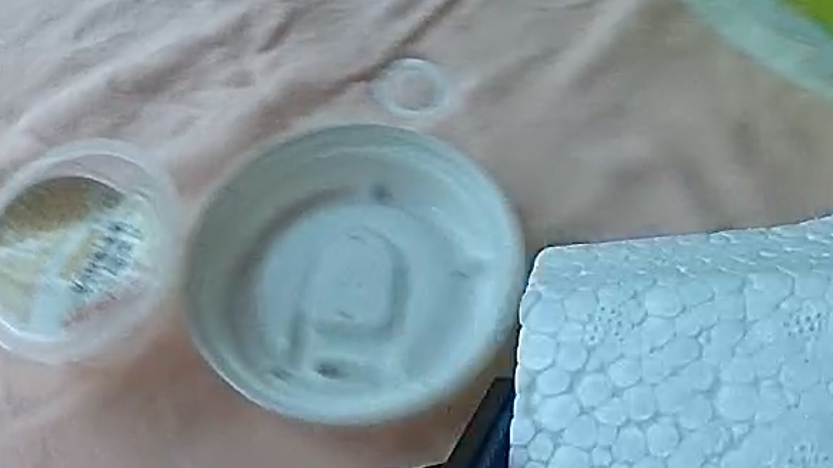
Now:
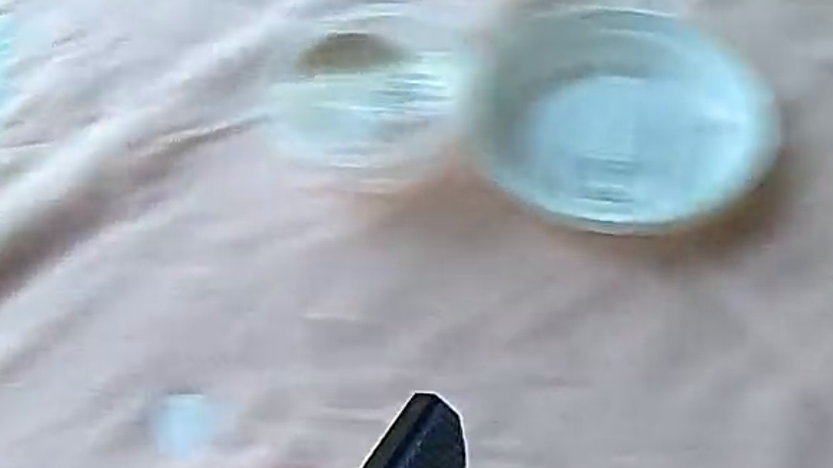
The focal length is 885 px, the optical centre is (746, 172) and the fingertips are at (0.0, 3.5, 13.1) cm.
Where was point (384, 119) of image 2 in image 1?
[77, 293]
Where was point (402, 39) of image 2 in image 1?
[112, 181]
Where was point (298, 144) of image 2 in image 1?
out of view
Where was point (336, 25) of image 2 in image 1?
[48, 166]
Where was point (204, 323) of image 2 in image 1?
out of view
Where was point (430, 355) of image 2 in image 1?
out of view
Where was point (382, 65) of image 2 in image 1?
[84, 219]
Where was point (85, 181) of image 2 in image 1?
out of view
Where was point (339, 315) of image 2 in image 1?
out of view
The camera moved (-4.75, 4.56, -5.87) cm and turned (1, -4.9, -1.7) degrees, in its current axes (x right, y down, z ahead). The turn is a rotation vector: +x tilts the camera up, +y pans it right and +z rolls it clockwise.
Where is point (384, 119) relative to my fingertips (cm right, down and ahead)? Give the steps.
Same point in image 1: (77, 293)
Lens distortion: too large to triangulate
Depth ≈ 24.8 cm
Right of the camera ≈ -10.8 cm
Down from the camera ≈ -1.6 cm
From the fingertips = (right, down, depth) - fingertips = (-10.8, -1.6, 24.8) - (0.0, 3.5, 13.1) = (-10.8, -5.1, 11.7) cm
Would the fingertips close on that exact spot? no
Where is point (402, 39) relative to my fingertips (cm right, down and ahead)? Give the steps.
Same point in image 1: (112, 181)
Lens distortion: too large to triangulate
Depth ≈ 28.1 cm
Right of the camera ≈ -11.6 cm
Down from the camera ≈ -4.5 cm
From the fingertips = (right, down, depth) - fingertips = (-11.6, -4.5, 28.1) - (0.0, 3.5, 13.1) = (-11.6, -8.0, 15.0) cm
Would the fingertips close on that exact spot? no
